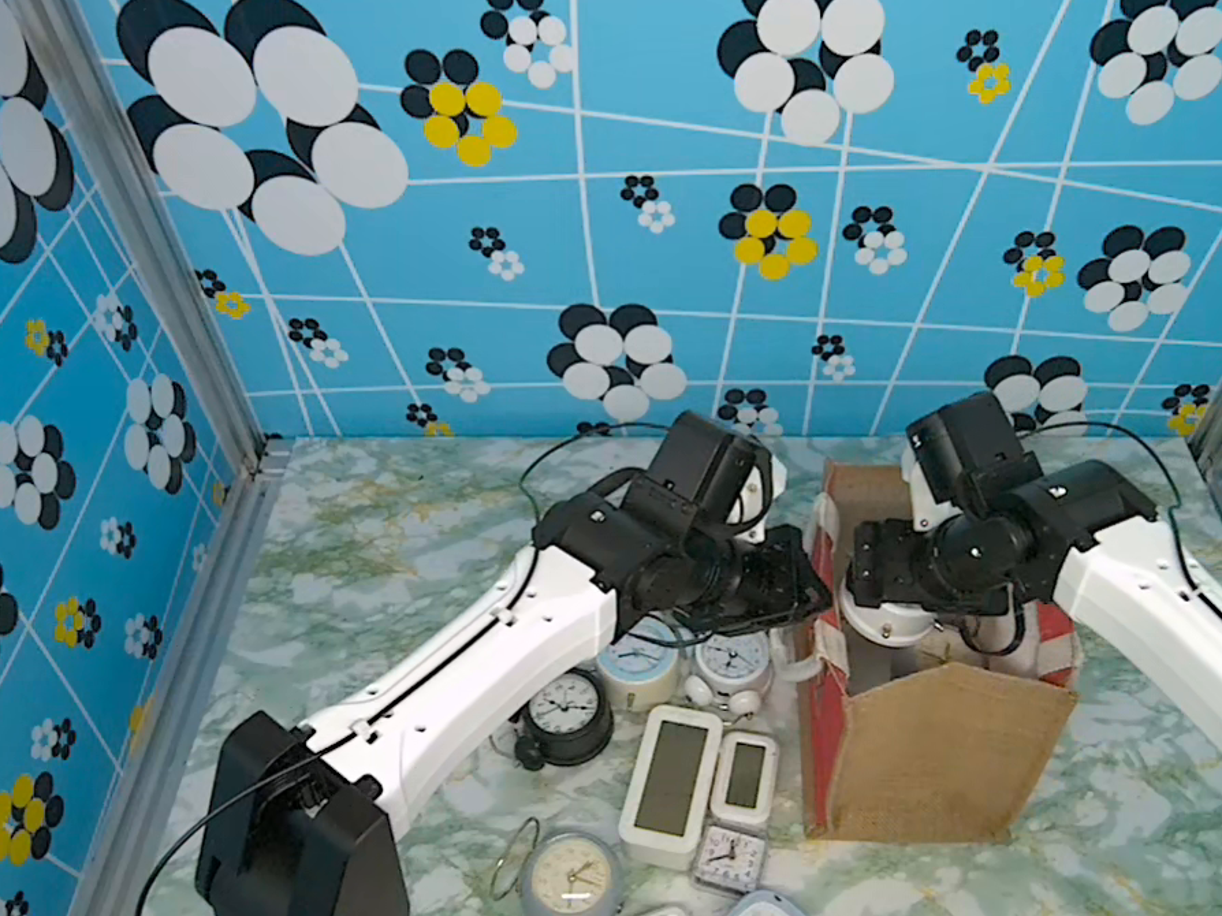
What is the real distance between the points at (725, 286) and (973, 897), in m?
0.66
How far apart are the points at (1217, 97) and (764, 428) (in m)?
0.58
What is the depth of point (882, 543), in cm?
76.5
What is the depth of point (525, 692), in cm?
55.0
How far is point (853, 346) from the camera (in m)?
1.17
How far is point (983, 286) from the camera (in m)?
1.10
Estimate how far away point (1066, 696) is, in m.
0.73
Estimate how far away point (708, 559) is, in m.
0.68
